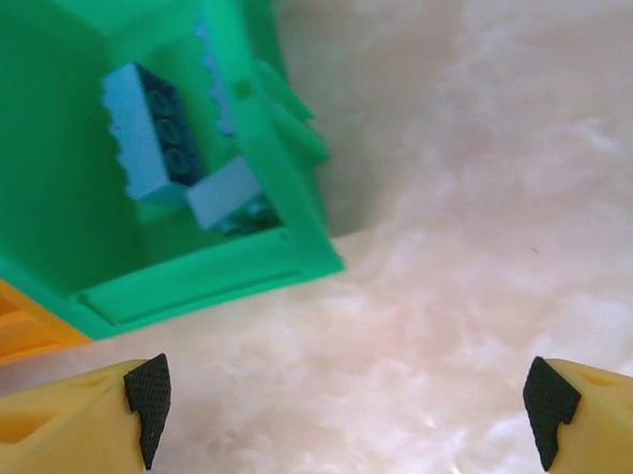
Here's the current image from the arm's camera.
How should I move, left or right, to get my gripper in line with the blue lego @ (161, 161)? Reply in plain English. I'd say left.
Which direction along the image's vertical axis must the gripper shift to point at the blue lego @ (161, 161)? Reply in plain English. It has to go up to point at the blue lego @ (161, 161).
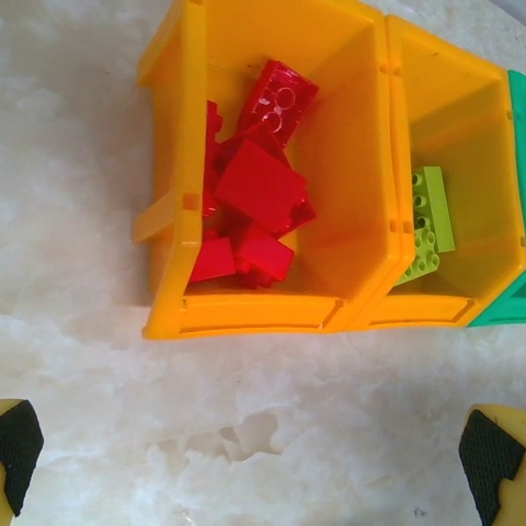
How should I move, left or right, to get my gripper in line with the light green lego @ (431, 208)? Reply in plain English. I'd say right.
